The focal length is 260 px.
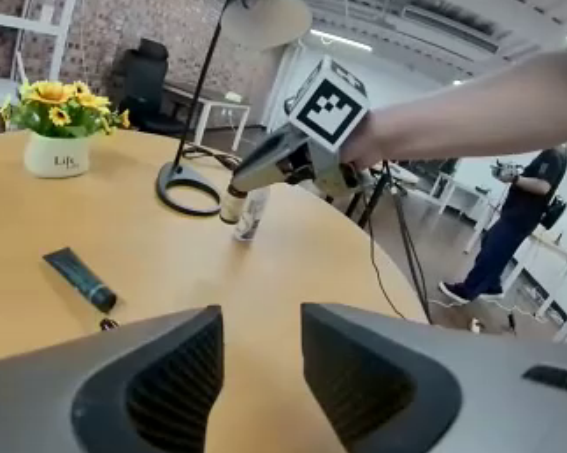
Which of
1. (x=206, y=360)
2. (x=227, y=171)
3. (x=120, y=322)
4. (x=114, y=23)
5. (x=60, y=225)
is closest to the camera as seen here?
(x=206, y=360)

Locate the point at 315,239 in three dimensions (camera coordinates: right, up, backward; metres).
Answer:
(0.070, -0.030, -0.598)

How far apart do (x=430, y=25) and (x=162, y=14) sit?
130.60 inches

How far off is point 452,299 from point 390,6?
3.807 metres

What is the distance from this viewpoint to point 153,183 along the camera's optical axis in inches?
20.83

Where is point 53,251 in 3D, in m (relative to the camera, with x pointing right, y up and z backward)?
(-0.291, -0.047, -0.273)

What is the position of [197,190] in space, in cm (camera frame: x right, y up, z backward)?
(-19.7, 7.9, -58.2)

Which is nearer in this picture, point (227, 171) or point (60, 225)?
point (60, 225)

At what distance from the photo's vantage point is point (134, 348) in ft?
0.244

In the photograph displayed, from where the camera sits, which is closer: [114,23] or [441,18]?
[114,23]

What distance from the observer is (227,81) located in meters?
3.833

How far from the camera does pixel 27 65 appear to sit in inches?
44.76

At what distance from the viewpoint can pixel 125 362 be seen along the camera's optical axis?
0.067m

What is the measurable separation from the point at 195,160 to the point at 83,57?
198.3 cm

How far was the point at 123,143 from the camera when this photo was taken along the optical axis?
64.1 centimetres

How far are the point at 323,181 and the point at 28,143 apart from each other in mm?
515

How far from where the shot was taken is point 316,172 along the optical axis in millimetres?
292

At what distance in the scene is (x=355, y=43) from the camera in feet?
13.995

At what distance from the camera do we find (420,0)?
2488 millimetres

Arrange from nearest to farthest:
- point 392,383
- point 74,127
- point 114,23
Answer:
1. point 392,383
2. point 74,127
3. point 114,23

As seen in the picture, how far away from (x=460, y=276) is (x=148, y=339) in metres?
3.443

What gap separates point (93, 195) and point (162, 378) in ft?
1.485

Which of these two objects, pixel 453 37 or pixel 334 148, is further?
pixel 453 37
